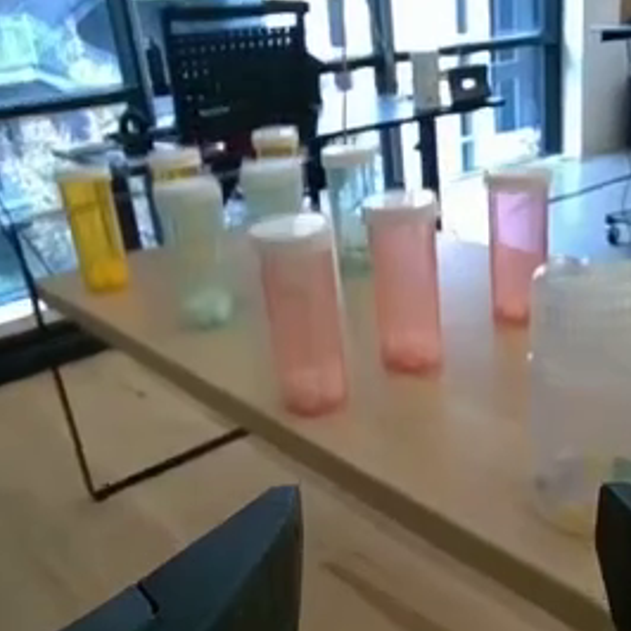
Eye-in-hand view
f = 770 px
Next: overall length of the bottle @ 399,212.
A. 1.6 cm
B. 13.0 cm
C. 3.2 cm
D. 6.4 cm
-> D. 6.4 cm
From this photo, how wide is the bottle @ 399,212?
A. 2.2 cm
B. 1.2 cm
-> A. 2.2 cm
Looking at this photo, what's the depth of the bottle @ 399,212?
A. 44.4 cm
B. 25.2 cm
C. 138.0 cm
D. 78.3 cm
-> B. 25.2 cm
